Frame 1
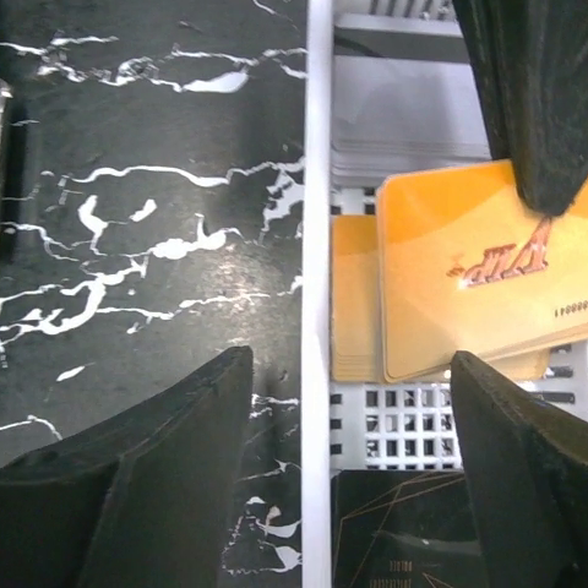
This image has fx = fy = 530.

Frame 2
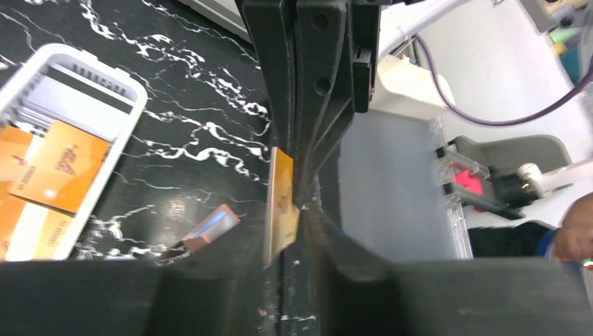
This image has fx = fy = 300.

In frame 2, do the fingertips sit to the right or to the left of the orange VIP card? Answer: Right.
